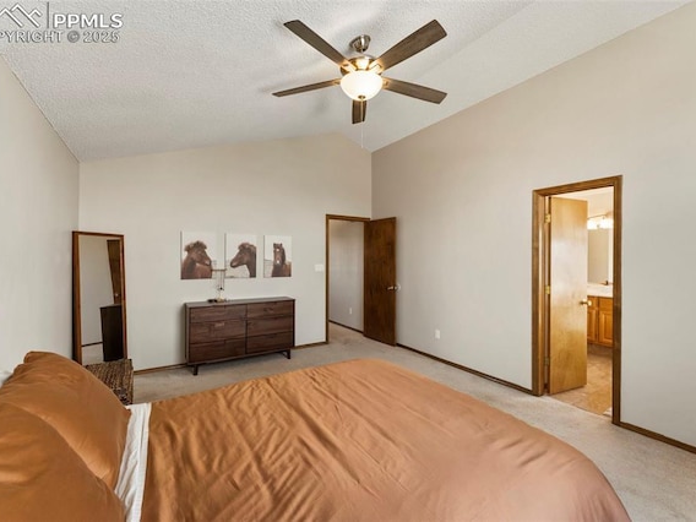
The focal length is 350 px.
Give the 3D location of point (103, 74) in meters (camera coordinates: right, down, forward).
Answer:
(-1.40, -1.07, 2.07)

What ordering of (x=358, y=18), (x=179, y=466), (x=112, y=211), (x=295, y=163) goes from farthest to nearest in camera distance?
(x=295, y=163) → (x=112, y=211) → (x=358, y=18) → (x=179, y=466)

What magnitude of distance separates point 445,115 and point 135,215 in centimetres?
396

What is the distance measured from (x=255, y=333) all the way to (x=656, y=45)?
479 cm

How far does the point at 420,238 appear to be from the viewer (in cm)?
493

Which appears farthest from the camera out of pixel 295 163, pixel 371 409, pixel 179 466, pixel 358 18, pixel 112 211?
pixel 295 163

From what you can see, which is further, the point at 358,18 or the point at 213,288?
the point at 213,288

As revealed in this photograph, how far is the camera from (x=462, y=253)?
14.0 feet

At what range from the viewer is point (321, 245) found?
5.48 metres

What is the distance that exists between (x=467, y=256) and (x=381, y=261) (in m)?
1.69

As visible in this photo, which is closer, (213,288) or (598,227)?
(213,288)

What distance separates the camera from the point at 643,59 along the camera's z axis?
266cm

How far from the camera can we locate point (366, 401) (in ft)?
5.99

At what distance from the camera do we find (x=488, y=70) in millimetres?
3461

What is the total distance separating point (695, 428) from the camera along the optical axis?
241 cm

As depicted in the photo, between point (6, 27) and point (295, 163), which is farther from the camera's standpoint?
point (295, 163)

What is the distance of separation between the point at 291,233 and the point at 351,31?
3202mm

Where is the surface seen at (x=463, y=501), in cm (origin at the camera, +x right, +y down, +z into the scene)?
(36, 74, 108)

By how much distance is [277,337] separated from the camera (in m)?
4.70

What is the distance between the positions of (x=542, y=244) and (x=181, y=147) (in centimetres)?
414

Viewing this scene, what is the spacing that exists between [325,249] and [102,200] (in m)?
2.84

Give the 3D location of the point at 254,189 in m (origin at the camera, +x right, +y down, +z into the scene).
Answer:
(-1.30, -1.00, 4.95)

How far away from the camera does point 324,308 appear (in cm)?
555
